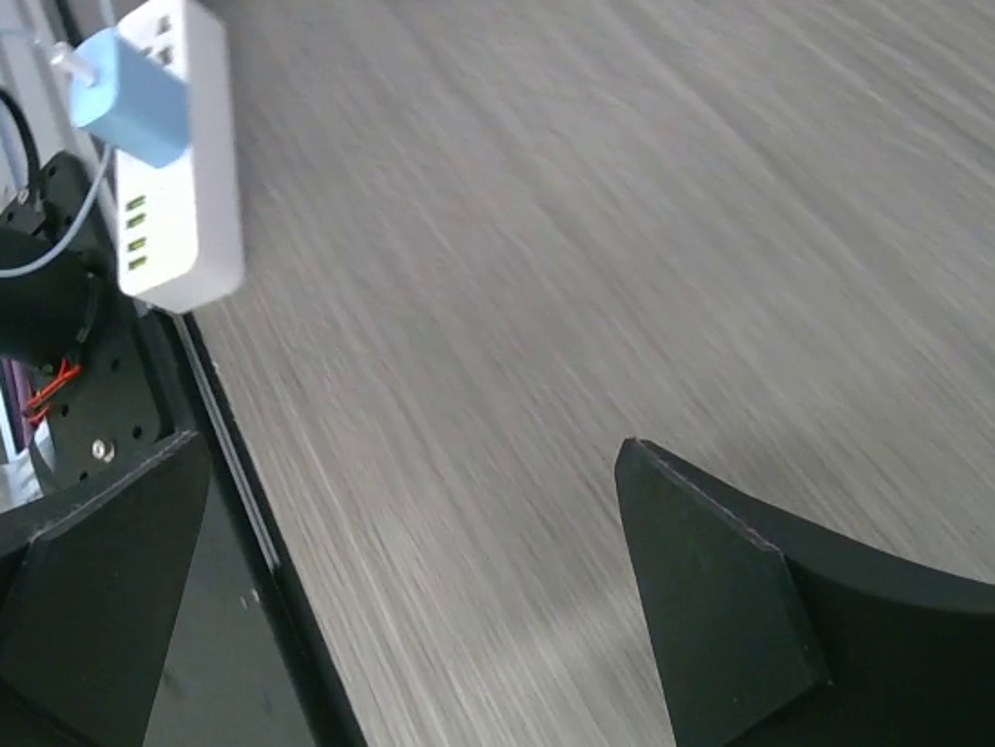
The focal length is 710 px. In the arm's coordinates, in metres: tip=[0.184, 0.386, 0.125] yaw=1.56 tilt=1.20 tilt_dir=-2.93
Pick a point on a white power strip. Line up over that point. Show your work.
White power strip: at (178, 211)
Where the gripper would land: (562, 500)
Gap right in the picture ≈ -0.159 m
Gap up in the picture ≈ 0.129 m
Picture right, in the arm's axes = (cos(yaw), sin(yaw)) = (cos(1.56), sin(1.56)) = (0.011, 1.000)
Picture up, in the arm's axes = (-sin(yaw), cos(yaw)) = (-1.000, 0.011)
Move = gap right × picture right + gap up × picture up = -0.159 × (0.011, 1.000) + 0.129 × (-1.000, 0.011) = (-0.131, -0.158) m
Target = tip + move = (0.184, 0.386) + (-0.131, -0.158) = (0.053, 0.228) m
Distance to move = √((-0.131)² + (-0.158)²) = 0.205 m
Lined up before moving (within 0.02 m)? 0.205 ≥ 0.02, so no
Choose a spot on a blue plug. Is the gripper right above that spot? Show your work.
Blue plug: at (135, 106)
Where the gripper would land: (562, 500)
Gap right in the picture ≈ -0.157 m
Gap up in the picture ≈ 0.163 m
Picture right, in the arm's axes = (cos(yaw), sin(yaw)) = (cos(1.56), sin(1.56)) = (0.011, 1.000)
Picture up, in the arm's axes = (-sin(yaw), cos(yaw)) = (-1.000, 0.011)
Move = gap right × picture right + gap up × picture up = -0.157 × (0.011, 1.000) + 0.163 × (-1.000, 0.011) = (-0.165, -0.155) m
Target = tip + move = (0.184, 0.386) + (-0.165, -0.155) = (0.019, 0.231) m
Distance to move = √((-0.165)² + (-0.155)²) = 0.226 m
Lined up (within 0.02 m)? 0.226 ≥ 0.02, so no
